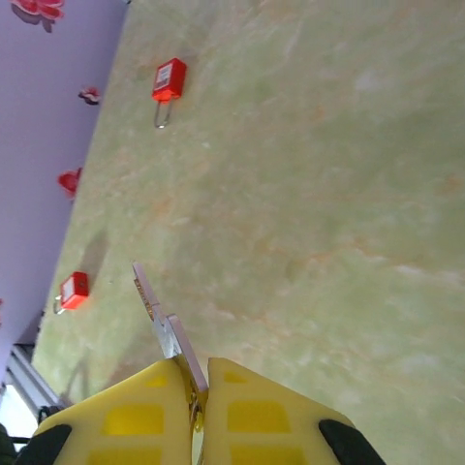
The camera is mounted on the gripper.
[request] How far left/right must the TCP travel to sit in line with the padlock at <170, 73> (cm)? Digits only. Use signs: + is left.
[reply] 2.3
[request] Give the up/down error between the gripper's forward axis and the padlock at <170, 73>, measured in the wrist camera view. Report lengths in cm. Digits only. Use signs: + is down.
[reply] -5.7
